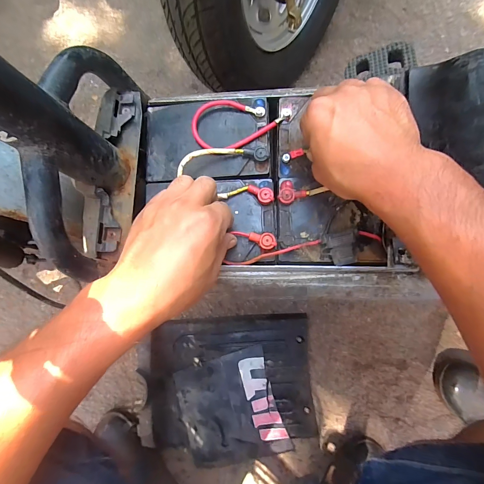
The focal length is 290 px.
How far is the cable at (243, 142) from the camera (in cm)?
34.0
